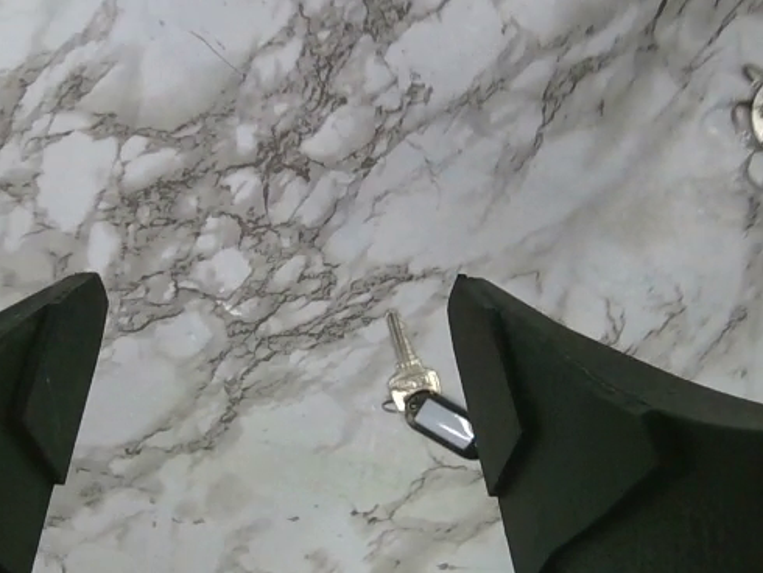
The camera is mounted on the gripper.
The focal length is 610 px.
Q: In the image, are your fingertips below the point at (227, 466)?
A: No.
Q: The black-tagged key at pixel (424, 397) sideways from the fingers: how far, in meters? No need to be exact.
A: Looks like 0.07m right.
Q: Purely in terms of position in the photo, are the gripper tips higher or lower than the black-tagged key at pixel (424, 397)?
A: The gripper tips are higher in the photo.
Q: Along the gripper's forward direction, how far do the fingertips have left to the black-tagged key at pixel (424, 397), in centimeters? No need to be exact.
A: About 5cm, forward only.
